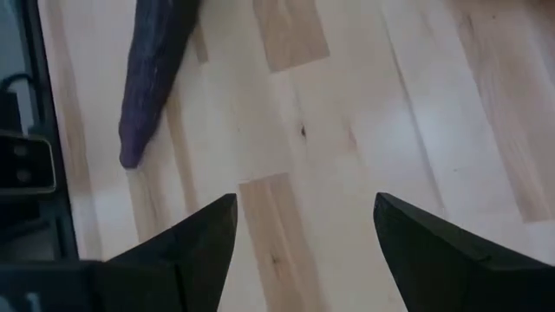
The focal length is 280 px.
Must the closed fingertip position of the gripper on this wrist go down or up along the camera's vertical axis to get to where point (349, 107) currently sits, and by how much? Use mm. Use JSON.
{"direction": "up", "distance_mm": 53}

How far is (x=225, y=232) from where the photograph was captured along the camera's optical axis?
91 mm

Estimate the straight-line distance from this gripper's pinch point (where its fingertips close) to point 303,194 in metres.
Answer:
0.093

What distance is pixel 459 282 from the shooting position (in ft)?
0.201

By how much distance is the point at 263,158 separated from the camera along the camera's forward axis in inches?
8.21

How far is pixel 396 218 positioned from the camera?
87 mm

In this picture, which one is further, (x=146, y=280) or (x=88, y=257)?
(x=88, y=257)

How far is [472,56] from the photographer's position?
0.192 metres

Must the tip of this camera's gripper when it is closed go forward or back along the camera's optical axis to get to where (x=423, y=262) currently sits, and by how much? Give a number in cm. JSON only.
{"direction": "back", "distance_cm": 3.5}

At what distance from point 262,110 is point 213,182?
2.57 inches

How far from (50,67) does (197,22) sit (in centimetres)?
13.9

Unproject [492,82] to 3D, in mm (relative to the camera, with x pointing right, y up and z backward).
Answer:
(143, 50, -189)

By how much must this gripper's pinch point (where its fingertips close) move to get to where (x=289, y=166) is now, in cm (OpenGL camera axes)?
(-0.5, 1.1, -9.6)

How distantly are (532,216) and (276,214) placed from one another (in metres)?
0.166

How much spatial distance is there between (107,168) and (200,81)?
0.104 meters

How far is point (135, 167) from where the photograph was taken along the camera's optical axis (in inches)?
8.16

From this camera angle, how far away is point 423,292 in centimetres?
7.4

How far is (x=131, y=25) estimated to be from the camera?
234mm

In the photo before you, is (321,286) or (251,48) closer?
(321,286)

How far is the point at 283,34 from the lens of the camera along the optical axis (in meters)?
0.214

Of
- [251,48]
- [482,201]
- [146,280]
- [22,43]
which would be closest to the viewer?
[146,280]

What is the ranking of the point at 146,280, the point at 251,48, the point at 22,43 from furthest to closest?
the point at 22,43 > the point at 251,48 > the point at 146,280

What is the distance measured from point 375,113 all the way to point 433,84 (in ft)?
0.145

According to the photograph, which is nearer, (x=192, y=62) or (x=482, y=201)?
(x=482, y=201)

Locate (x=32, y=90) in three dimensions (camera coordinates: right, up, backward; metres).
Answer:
(-0.216, 0.057, -0.241)

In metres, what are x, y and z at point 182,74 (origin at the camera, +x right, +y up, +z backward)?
(-0.079, 0.066, -0.224)

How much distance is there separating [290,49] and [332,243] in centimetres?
14.5
